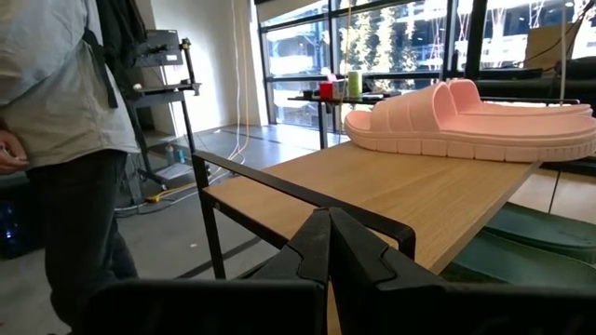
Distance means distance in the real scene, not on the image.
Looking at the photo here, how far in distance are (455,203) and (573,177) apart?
0.544 metres

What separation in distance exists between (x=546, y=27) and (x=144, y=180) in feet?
9.843

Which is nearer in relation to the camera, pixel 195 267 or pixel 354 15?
pixel 195 267

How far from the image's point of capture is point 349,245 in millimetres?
75

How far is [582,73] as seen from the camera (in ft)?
2.632

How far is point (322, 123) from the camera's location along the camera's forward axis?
113.63 inches

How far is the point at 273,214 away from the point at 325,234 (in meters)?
0.129

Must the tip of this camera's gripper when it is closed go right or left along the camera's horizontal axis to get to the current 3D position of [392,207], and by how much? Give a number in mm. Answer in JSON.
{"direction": "right", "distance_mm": 53}

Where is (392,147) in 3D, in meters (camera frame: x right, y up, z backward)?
(0.094, 0.023, -0.308)

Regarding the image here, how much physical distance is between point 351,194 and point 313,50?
148.48 inches

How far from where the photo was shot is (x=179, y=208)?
7.464 feet

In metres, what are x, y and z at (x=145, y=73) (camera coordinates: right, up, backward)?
(-1.512, 0.940, -2.916)

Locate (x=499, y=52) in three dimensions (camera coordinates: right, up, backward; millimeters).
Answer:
(1706, 1011, -2558)

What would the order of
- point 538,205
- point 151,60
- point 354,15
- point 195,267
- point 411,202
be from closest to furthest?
point 411,202
point 538,205
point 195,267
point 151,60
point 354,15

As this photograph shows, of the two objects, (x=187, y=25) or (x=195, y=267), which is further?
(x=187, y=25)

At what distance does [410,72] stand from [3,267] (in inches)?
141.21

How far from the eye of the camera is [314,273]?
6.2 centimetres

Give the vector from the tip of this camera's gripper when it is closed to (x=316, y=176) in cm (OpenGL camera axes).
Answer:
(0.4, 1.4, -16.1)

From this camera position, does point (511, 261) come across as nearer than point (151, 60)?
Yes

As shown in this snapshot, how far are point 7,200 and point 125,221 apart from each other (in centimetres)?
62.7

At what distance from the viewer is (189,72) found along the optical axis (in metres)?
2.642

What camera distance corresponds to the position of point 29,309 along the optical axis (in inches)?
52.53

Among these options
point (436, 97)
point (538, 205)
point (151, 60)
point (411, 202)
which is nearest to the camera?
point (411, 202)

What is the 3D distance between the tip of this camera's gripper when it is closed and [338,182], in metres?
0.146

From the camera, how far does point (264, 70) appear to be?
4138 millimetres

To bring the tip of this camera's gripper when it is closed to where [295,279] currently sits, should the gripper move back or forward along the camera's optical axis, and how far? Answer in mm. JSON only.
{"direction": "back", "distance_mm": 51}

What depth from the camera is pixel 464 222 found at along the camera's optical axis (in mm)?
182
